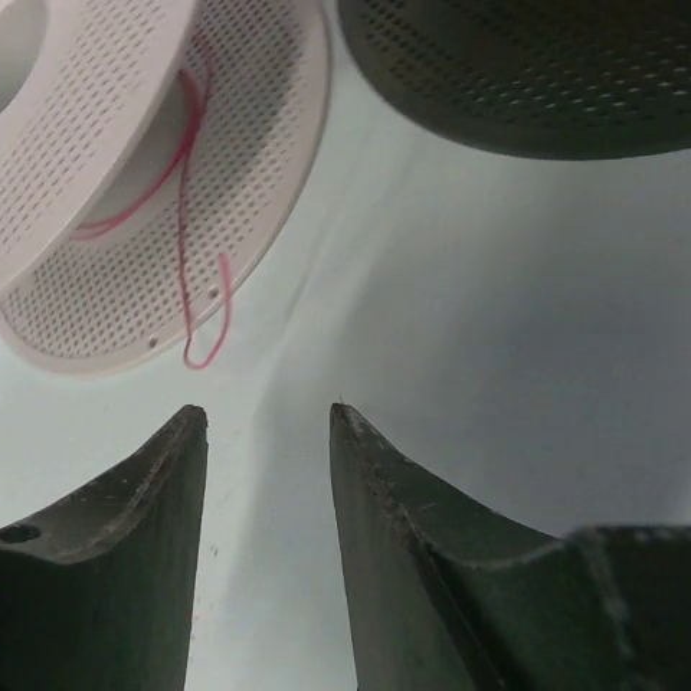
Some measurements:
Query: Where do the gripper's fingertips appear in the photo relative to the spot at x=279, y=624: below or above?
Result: Above.
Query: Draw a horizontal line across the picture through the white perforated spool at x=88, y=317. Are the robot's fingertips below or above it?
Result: Below.
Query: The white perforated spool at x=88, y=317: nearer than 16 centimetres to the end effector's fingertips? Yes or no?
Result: Yes.
